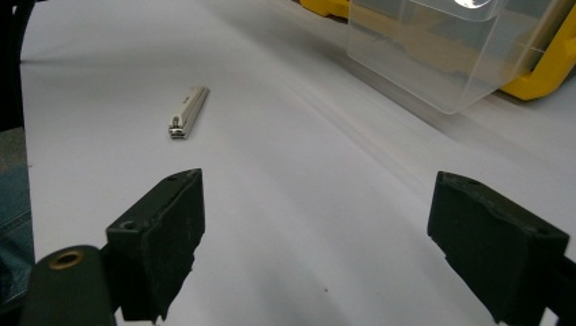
How far apart, point to point, are the pulled-out drawer at (461,55) and the nail clipper at (188,113)? (in cm)
=> 20.1 centimeters
What's the distance to the nail clipper at (188,113) from the camera position? (in cm)
=> 24.1 centimeters
Not the pixel distance, the real one: how far is the point at (359,45) from the point at (400,29)? (in cm)
=> 4.4 centimeters
